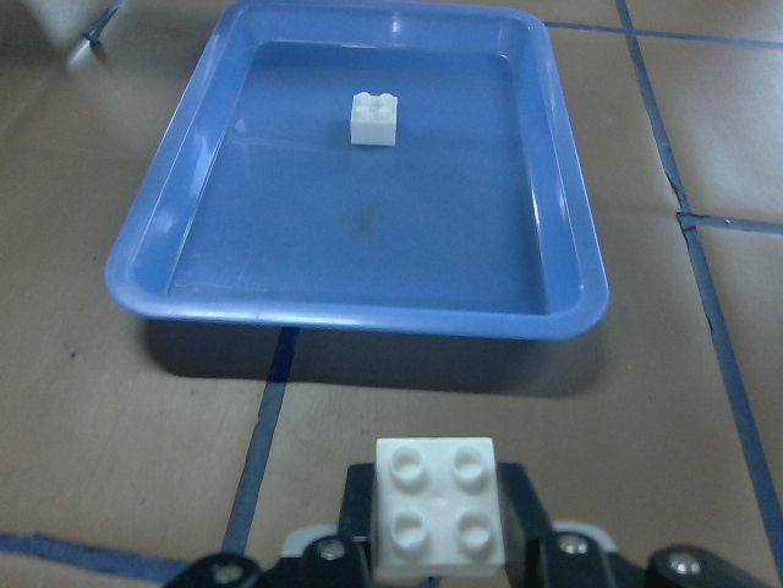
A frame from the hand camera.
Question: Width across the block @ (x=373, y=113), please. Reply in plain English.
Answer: About 1.2 inches, judging by the image.

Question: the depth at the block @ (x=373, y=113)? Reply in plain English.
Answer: It's roughly 15.7 inches from the lens.

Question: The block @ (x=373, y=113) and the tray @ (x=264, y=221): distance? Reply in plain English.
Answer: Just about 4.4 inches.

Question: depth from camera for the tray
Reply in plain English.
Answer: I'd say 14.1 inches.

